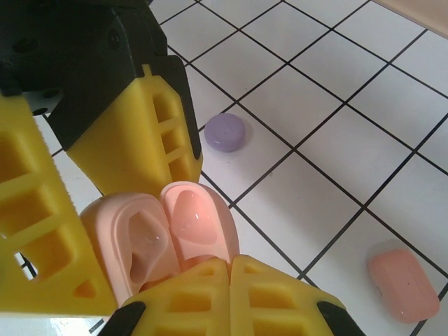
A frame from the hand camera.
the lilac case located at column 225, row 133_width = 0.048 metres
the coral case located at column 402, row 283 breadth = 0.045 metres
3D dist the lilac case located at column 225, row 133 to the coral case located at column 402, row 283 = 0.227 metres
